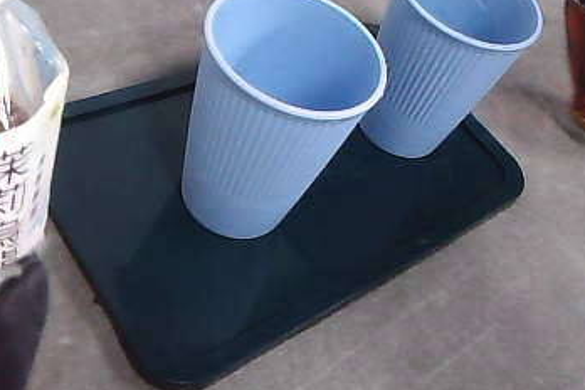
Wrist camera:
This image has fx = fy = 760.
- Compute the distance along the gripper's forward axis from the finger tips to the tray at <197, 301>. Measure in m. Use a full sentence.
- Counting only the direction the gripper points, the tray at <197, 301> is ahead of the jaw tips by 0.191m.
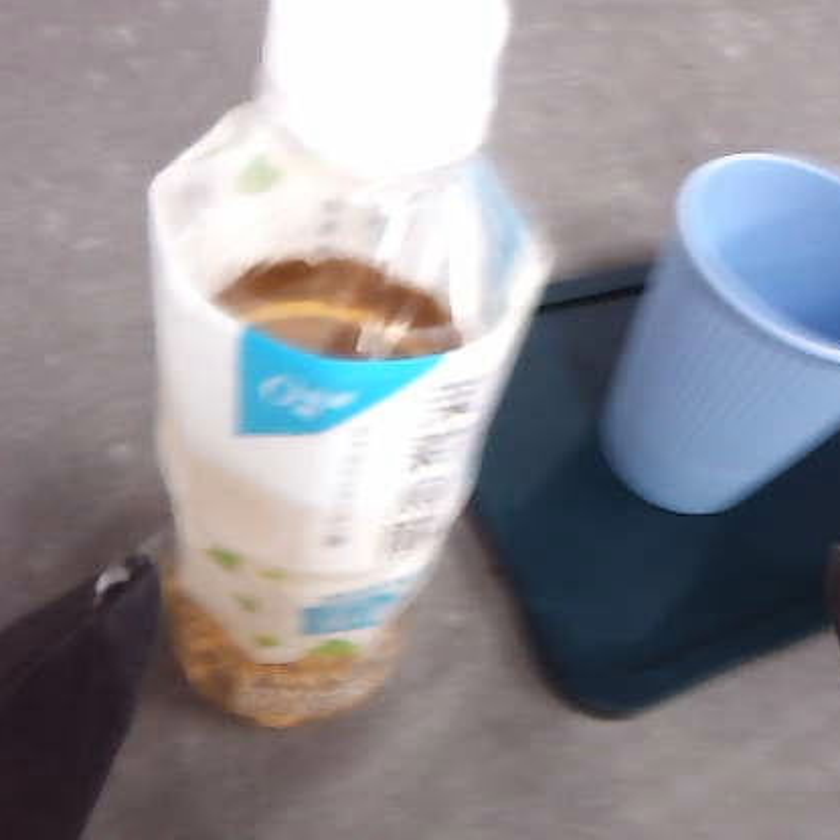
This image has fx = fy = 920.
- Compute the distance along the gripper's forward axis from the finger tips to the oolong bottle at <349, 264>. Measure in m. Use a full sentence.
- Counting only the direction the gripper points, the oolong bottle at <349, 264> is ahead of the jaw tips by 0.019m.
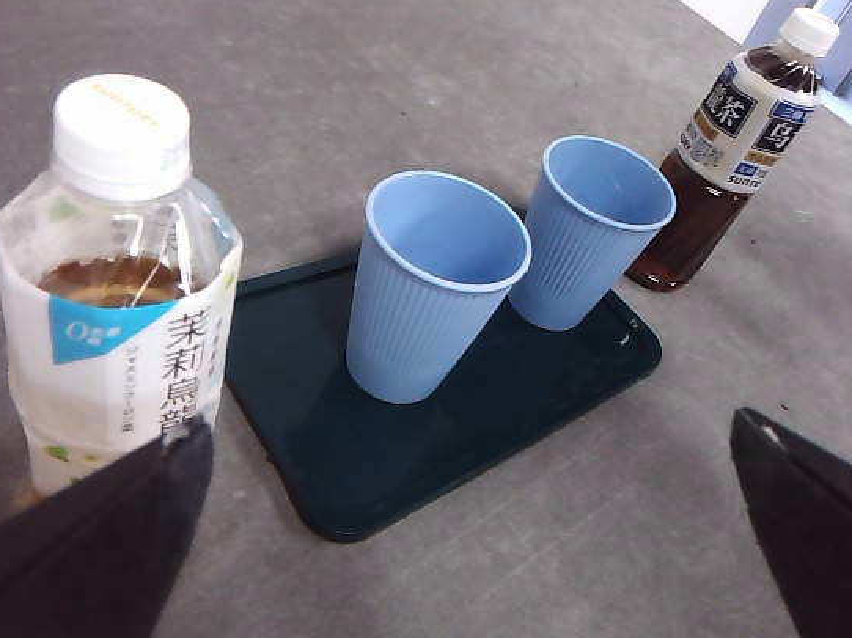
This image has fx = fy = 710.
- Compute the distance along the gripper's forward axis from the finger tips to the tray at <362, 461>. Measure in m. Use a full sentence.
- Counting only the direction the gripper points, the tray at <362, 461> is ahead of the jaw tips by 0.199m.
